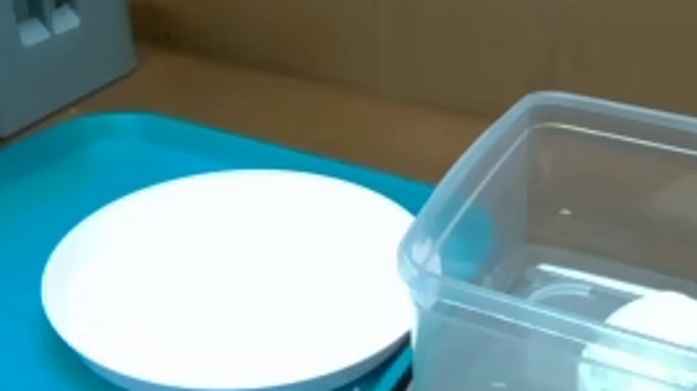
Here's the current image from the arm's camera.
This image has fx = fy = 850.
The surface at (x=442, y=345) appears at a camera distance of 307 millimetres.
Between the surface at (x=664, y=329) and the surface at (x=682, y=168), the distance is 80 millimetres.
The real-world distance between the surface at (x=570, y=225) and the surface at (x=163, y=162) is approximately 272 millimetres.
The vector from the surface at (x=445, y=311) to the surface at (x=291, y=363) has a length of 114 millimetres.
Given the surface at (x=664, y=329) and the surface at (x=445, y=311), the farther one from the lens is the surface at (x=664, y=329).
As far as I can tell, the surface at (x=291, y=363) is 385 millimetres from the camera.
